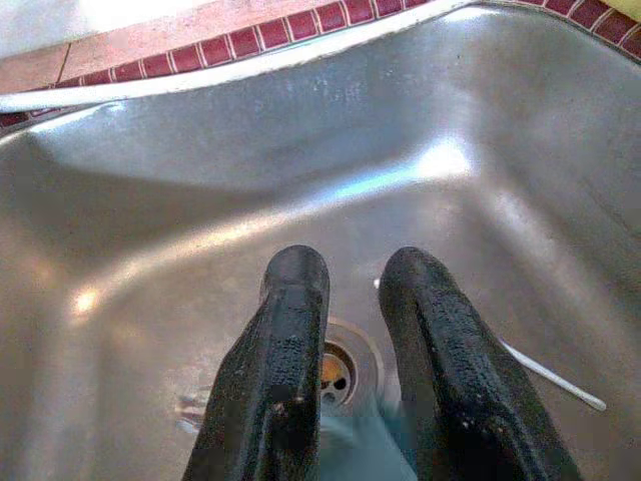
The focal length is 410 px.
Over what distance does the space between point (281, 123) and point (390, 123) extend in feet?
0.280

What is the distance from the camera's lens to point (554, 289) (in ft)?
0.919

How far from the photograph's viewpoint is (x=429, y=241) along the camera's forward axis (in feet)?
1.083

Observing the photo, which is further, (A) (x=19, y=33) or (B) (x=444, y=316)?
(A) (x=19, y=33)

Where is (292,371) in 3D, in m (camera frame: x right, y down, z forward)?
(-0.005, 0.020, 0.061)

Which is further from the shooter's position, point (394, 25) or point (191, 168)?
point (191, 168)

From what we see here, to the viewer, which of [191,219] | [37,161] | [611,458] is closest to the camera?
[611,458]

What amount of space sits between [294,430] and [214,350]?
272 millimetres

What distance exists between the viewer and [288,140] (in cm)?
30.4

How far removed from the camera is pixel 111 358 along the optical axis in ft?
1.028

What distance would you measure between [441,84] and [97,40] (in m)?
0.249

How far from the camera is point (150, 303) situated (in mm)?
337

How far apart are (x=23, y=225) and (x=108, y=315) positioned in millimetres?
94

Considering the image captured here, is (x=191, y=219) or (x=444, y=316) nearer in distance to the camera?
(x=444, y=316)

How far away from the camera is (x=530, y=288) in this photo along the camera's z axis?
29.0 centimetres

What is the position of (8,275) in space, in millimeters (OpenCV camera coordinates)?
(-210, 24, 267)

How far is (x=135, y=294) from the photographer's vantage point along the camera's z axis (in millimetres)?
336

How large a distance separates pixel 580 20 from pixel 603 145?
0.069 metres

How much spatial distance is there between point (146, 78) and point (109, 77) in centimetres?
2.6

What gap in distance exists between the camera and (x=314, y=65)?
263 millimetres

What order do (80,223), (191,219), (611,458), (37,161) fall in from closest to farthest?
(611,458) → (37,161) → (80,223) → (191,219)

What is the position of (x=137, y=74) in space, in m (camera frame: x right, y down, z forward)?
(-0.118, -0.103, 0.254)

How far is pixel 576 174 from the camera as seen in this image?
0.253 metres
